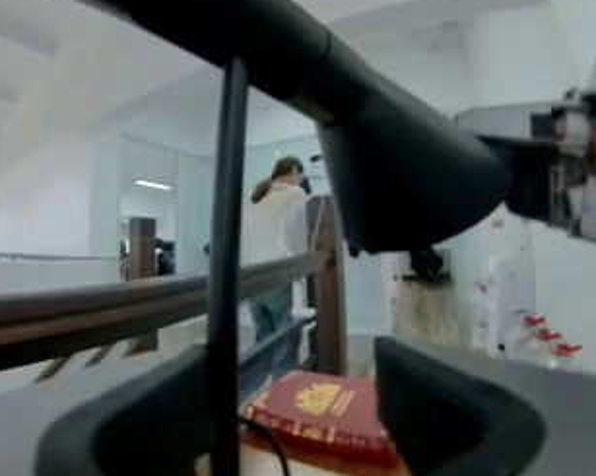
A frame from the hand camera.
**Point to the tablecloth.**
I can't spot any tablecloth.

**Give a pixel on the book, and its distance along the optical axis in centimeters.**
<321, 412>, 52 cm

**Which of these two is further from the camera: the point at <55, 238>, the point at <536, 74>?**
The point at <55, 238>

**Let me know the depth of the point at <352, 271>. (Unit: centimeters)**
375 cm

